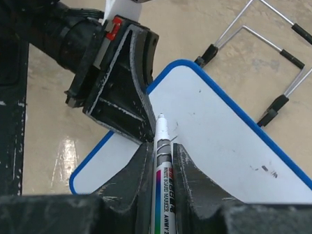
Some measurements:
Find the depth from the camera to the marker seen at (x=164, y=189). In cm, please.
11.9 cm.

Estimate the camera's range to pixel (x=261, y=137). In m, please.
0.248 m.

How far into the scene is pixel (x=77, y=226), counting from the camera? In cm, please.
3.2 cm.

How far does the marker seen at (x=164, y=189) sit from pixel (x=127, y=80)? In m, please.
0.155 m.

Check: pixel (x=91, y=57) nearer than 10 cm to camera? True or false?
False.

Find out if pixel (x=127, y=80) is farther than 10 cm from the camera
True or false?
True.

